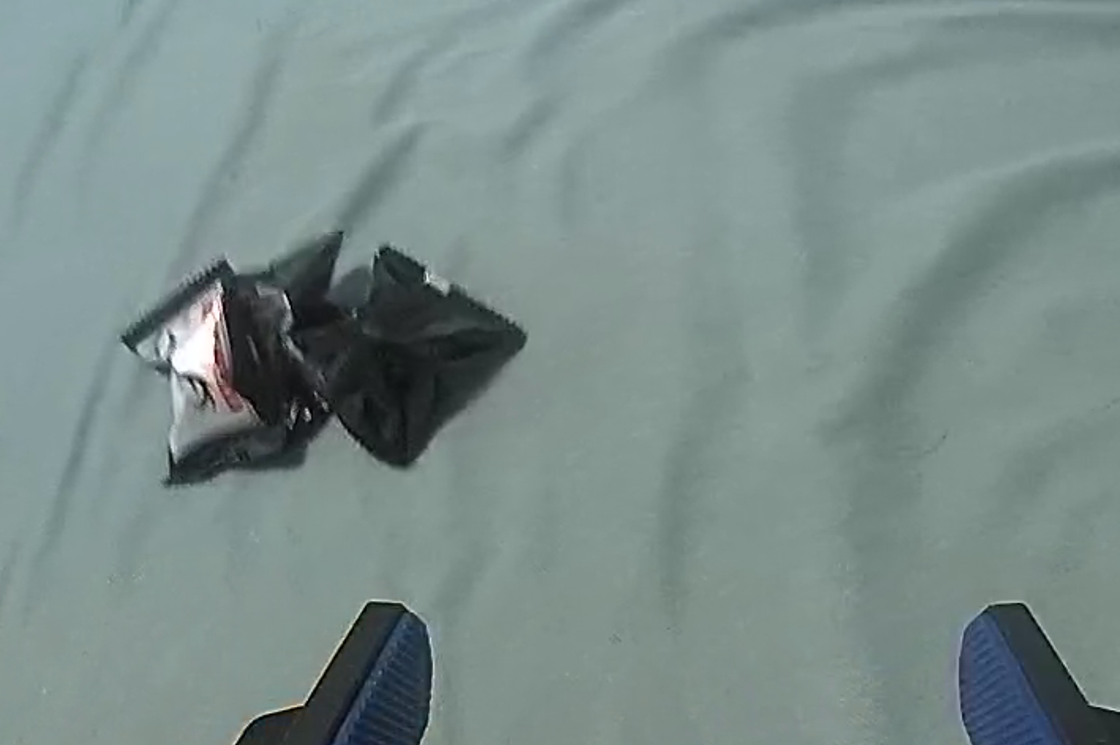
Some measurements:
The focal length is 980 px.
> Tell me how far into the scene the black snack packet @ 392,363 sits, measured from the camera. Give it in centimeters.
about 30.6 cm
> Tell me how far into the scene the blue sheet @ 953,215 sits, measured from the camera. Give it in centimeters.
about 34.3 cm
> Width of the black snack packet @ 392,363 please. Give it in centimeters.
about 6.0 cm
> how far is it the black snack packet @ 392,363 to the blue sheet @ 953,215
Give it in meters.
about 0.203 m
